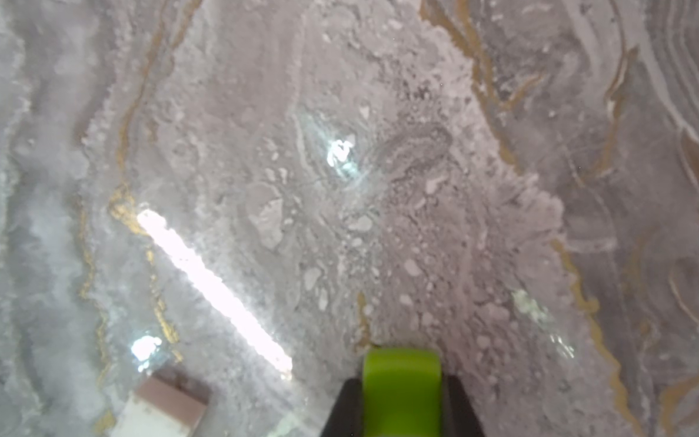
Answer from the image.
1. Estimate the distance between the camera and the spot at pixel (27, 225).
~104 millimetres
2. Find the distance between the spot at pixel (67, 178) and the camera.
~100 millimetres
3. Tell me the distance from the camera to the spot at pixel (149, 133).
~95 millimetres
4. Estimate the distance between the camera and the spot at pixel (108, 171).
~98 millimetres
